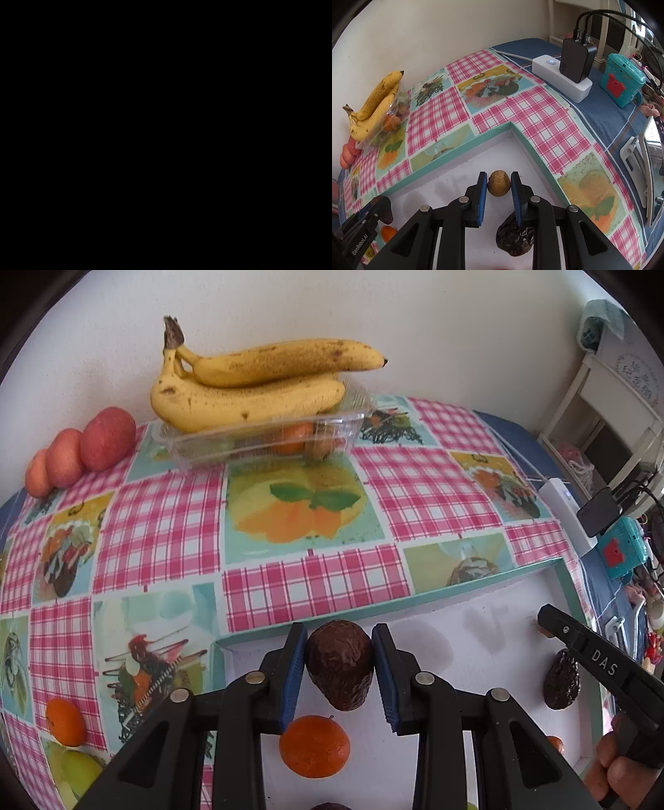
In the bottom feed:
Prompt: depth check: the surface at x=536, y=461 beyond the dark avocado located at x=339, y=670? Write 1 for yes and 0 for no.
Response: 1

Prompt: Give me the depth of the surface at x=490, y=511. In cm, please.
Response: 21.4 cm

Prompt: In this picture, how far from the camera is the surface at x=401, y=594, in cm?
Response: 16.9 cm

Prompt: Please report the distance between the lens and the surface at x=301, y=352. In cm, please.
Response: 16.1 cm

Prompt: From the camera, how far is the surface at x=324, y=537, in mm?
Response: 178 mm

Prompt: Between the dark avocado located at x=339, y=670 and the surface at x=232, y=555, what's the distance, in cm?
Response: 10.9 cm

